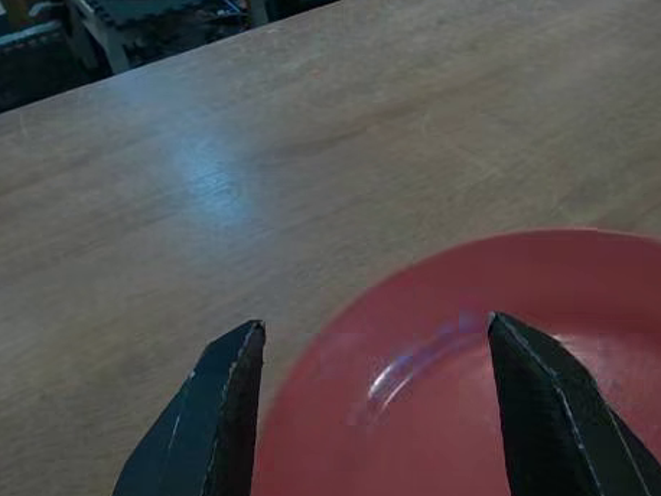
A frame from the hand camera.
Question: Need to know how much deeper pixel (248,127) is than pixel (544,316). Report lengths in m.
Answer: 0.176

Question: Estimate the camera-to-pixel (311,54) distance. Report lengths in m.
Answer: 0.454

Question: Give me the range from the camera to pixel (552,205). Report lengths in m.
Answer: 0.299

